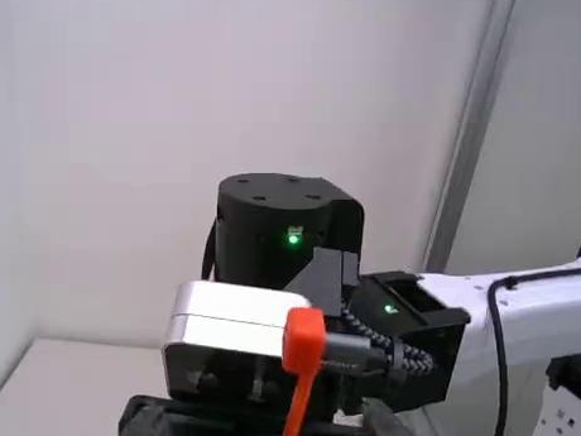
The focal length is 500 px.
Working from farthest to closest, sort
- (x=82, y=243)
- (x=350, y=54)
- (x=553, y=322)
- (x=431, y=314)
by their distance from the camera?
(x=82, y=243)
(x=350, y=54)
(x=553, y=322)
(x=431, y=314)

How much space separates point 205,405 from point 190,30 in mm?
756

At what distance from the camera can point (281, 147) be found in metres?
0.899

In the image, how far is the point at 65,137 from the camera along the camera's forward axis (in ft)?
2.828

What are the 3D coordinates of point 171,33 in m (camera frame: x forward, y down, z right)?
(0.817, -0.302, -0.197)

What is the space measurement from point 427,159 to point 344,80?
21.4 cm

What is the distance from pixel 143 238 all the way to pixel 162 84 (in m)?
0.293

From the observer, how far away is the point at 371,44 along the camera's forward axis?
849mm

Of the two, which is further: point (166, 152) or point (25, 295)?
point (25, 295)

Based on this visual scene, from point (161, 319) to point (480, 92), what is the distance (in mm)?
739

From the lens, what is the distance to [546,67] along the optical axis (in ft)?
2.725

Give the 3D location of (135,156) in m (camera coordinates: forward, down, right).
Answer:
(0.885, -0.112, -0.280)

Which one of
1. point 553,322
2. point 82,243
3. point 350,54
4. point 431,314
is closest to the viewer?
point 431,314

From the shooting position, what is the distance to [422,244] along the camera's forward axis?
98.8cm

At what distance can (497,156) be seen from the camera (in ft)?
2.894

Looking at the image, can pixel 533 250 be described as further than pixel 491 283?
Yes

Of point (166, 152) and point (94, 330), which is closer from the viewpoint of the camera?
point (166, 152)

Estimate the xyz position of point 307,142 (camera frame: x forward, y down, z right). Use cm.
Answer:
(89.8, -13.5, 2.9)

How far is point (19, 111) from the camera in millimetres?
839

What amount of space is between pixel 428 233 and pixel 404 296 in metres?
0.684

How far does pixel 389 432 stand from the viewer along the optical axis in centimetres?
7.7

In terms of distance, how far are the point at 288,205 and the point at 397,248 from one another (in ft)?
2.598

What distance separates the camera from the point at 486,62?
834 millimetres
